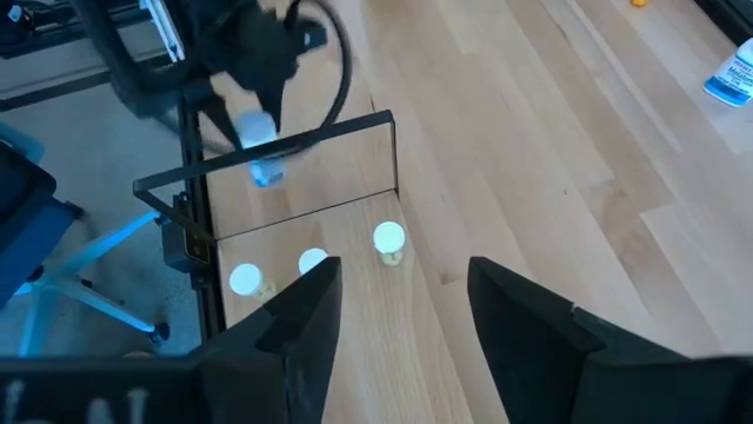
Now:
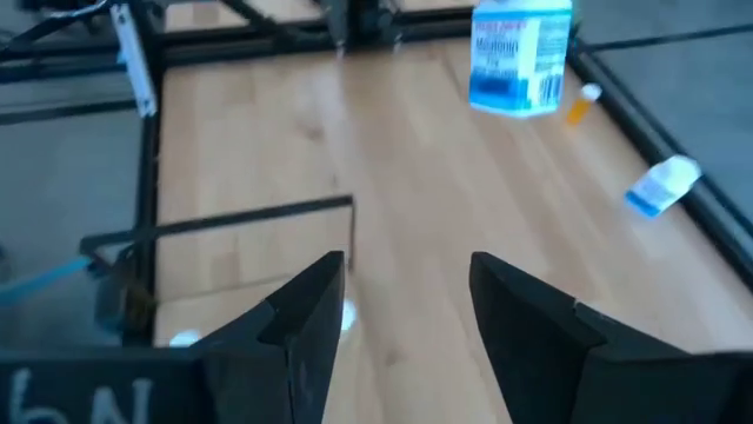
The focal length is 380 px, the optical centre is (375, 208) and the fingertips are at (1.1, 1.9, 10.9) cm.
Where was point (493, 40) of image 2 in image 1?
out of view
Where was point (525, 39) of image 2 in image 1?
out of view
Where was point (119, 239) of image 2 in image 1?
[171, 179]
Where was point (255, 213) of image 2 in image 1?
[294, 139]
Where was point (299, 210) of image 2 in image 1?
[338, 133]
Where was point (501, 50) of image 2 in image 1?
out of view
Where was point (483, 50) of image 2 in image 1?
out of view
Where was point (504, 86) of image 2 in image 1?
out of view
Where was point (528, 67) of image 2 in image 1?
out of view
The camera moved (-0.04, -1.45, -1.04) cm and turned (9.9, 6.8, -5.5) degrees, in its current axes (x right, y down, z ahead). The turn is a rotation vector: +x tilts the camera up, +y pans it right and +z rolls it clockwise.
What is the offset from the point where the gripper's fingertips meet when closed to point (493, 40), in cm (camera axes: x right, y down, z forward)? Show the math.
Same point in image 1: out of view, so can't triangulate
Depth: about 20.6 cm
Right of the camera = (x - centre x) * depth / focal length = (493 - 375) * 20.6 / 380 = 6.4 cm
Down from the camera = (y - centre y) * depth / focal length = (40 - 208) * 20.6 / 380 = -9.1 cm
From the fingertips = (right, down, depth) - fingertips = (6.4, -9.1, 20.6) - (1.1, 1.9, 10.9) = (5.3, -11.0, 9.7) cm
Between the fingers? no
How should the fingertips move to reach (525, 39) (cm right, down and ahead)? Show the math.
Same point in image 1: out of view, so can't triangulate
Depth: about 19.5 cm
Right of the camera: about 7.8 cm
Down from the camera: about -8.8 cm
From the fingertips = (right, down, depth) - fingertips = (7.8, -8.8, 19.5) - (1.1, 1.9, 10.9) = (6.7, -10.7, 8.6) cm
Between the fingers? no
